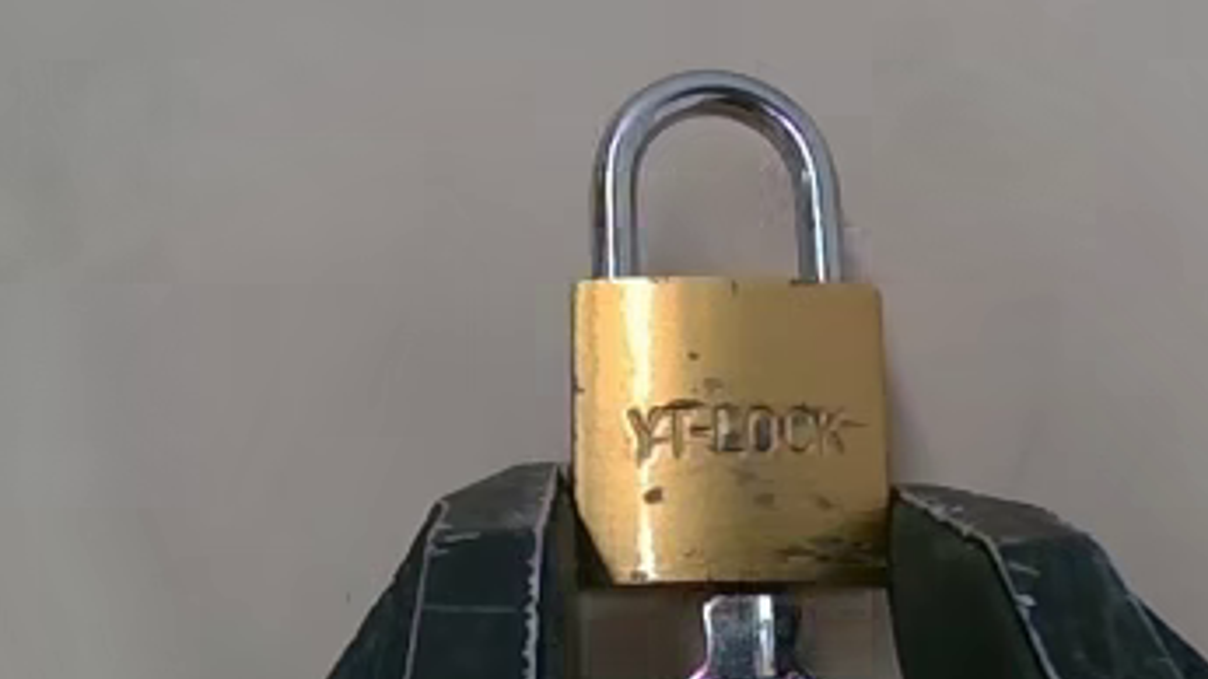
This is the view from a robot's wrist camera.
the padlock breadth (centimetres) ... 2.3
